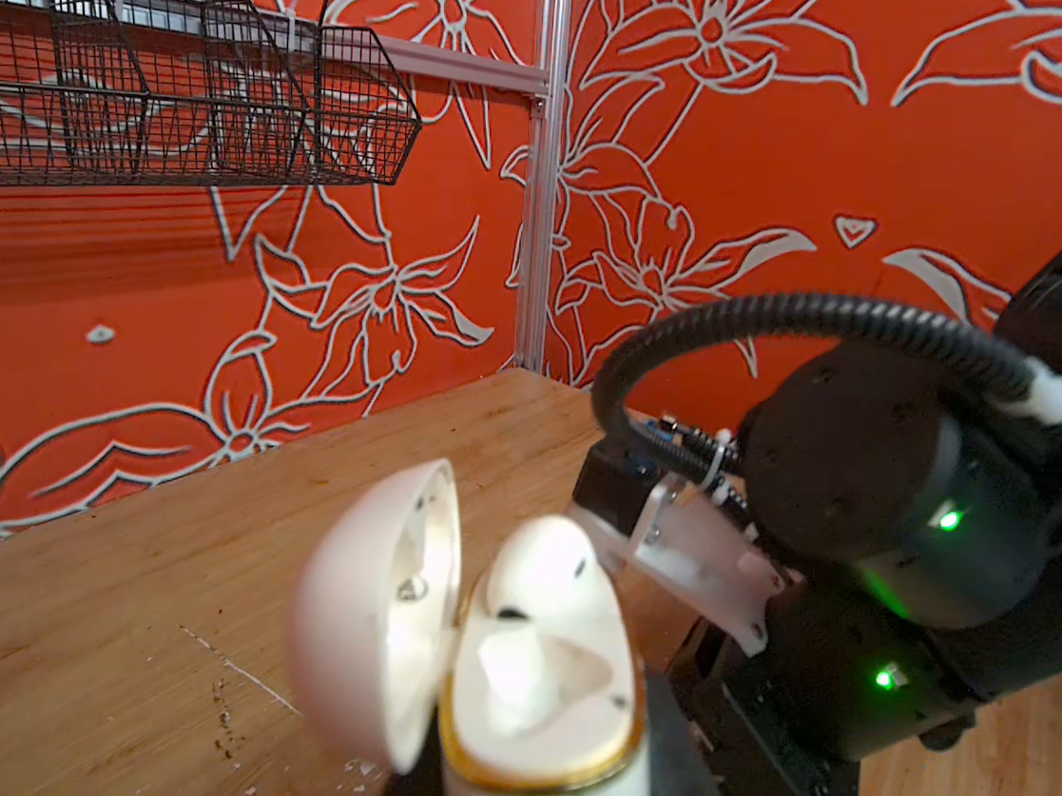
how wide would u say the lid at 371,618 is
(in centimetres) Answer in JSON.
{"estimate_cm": 1.9}
